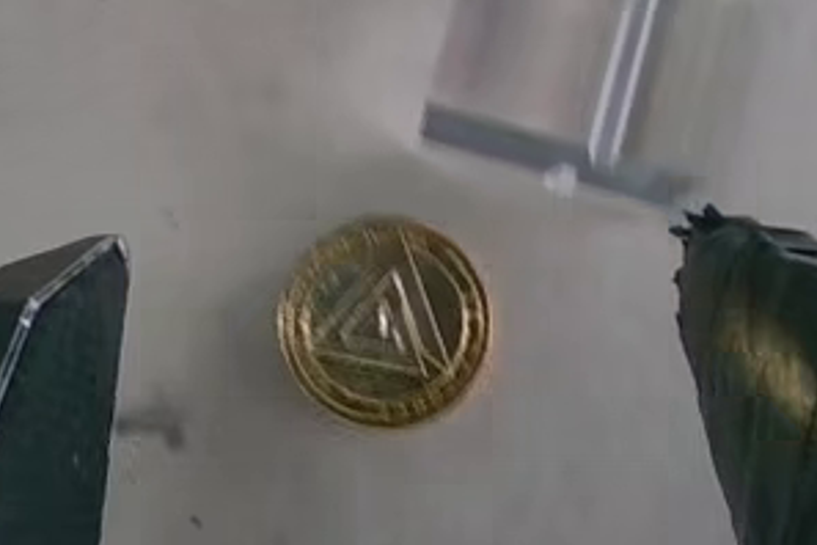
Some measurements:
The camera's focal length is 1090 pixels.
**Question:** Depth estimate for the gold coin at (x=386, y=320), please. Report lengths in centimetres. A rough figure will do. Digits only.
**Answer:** 12

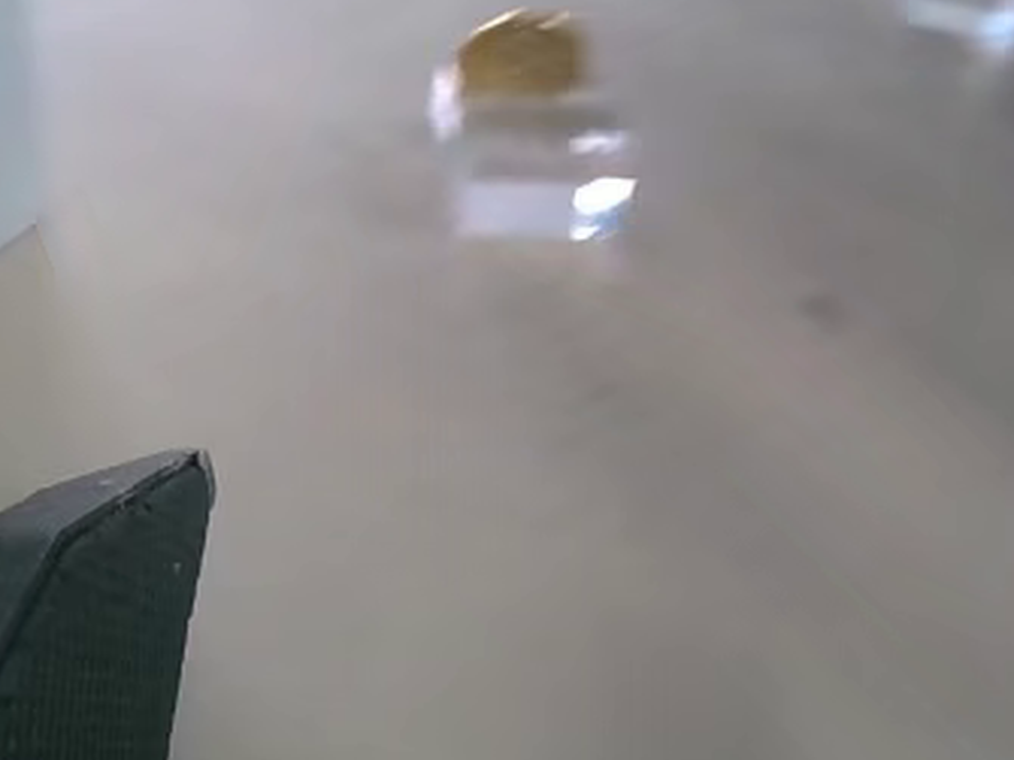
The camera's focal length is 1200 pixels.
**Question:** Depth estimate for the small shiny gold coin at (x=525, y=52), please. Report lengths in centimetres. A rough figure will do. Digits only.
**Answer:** 22

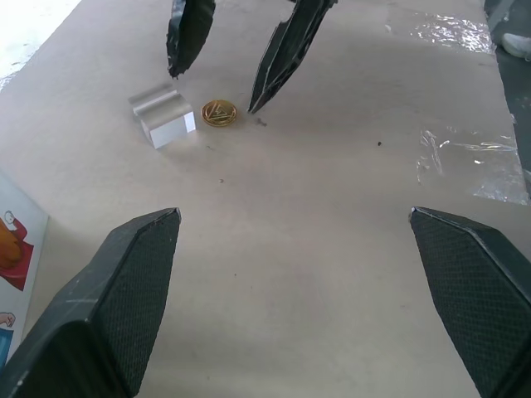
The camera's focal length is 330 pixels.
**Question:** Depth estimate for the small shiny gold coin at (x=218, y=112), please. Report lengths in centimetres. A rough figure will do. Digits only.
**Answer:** 21

